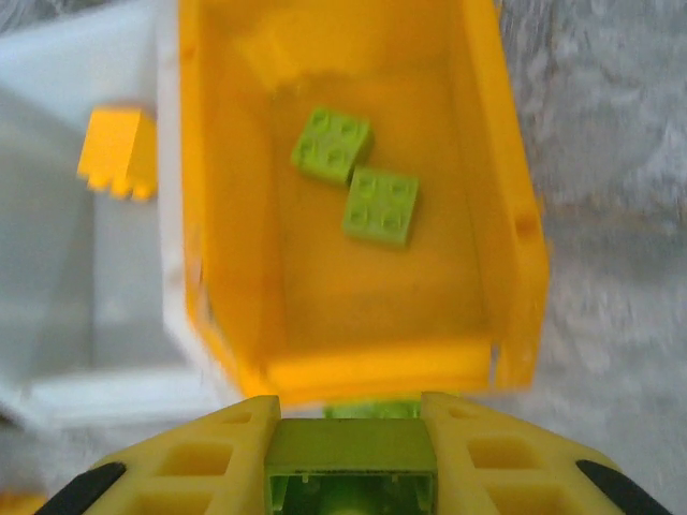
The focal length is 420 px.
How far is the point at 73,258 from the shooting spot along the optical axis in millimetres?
238

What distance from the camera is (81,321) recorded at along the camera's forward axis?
0.776ft

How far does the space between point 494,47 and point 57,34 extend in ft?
0.613

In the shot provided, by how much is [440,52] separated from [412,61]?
1.5 centimetres

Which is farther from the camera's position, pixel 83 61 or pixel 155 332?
pixel 155 332

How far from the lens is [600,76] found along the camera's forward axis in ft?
0.681

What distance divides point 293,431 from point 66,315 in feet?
0.682

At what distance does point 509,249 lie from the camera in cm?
13.5

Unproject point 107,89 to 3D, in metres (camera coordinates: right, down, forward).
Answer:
(-0.126, -0.089, 0.220)

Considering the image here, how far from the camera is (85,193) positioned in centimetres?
25.2

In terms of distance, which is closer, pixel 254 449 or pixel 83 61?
pixel 254 449

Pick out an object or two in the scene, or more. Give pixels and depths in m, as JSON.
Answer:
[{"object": "orange bin", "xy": [376, 370], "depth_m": 0.168}, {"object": "lime green lego", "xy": [350, 451], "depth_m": 0.073}]

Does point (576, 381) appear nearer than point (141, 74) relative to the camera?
Yes

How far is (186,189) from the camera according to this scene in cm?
15.7

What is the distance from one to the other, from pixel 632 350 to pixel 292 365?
15.1 centimetres

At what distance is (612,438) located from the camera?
0.599 ft

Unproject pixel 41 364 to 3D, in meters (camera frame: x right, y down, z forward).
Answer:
(-0.154, 0.054, 0.210)

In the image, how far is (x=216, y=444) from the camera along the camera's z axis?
0.071 m
